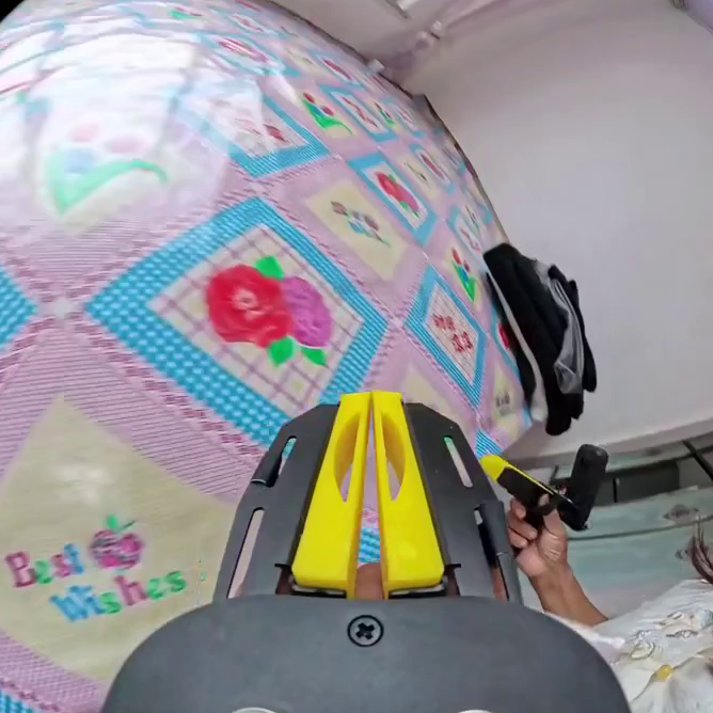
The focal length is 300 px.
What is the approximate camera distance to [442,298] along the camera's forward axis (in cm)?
64.4

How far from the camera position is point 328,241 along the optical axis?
0.44 meters

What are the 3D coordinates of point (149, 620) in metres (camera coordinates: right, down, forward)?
(-0.166, 0.191, 0.141)

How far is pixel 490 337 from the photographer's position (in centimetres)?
77.7

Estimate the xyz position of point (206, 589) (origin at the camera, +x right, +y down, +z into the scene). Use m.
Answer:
(-0.129, 0.184, 0.183)

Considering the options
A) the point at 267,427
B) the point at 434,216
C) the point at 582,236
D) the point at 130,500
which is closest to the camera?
the point at 130,500

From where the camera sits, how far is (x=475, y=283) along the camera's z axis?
848mm

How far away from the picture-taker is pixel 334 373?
0.36 m

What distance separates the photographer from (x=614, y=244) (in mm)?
1050

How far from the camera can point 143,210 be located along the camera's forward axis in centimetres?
25.6

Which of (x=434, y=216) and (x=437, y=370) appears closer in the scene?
(x=437, y=370)

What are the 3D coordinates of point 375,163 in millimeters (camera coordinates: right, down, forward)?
(39, -491, 693)

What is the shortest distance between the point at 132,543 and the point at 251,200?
0.40 metres

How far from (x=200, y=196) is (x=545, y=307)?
2.894ft

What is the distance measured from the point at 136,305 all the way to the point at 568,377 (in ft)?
3.22

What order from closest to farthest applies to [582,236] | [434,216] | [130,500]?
[130,500], [434,216], [582,236]

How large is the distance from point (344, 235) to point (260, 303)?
222 millimetres

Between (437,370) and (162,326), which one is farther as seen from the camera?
(437,370)

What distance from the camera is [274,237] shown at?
14.49 inches

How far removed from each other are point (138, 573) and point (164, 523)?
4.7 centimetres

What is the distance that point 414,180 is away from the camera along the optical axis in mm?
841

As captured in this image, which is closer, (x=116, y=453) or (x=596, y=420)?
(x=116, y=453)

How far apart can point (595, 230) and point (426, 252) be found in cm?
110.6
